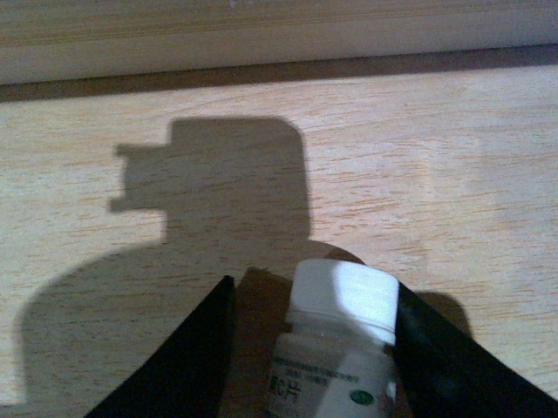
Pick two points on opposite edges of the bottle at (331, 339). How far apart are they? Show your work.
Actual size ≈ 2.7 cm
Edges: (278, 338), (394, 341)
Size in pixels = sqrt((394 - 278)^2 + (341 - 338)^2) = 116 px
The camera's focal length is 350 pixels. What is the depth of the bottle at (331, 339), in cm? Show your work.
Distance = focal length * actual size / size in pixels = 350 * 2.7 / 116 = 8.1 cm
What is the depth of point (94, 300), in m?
0.105
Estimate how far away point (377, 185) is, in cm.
11.7
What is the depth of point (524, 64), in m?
0.134
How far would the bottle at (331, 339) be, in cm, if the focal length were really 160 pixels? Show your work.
Distance = focal length * actual size / size in pixels = 160 * 2.7 / 116 = 3.7 cm
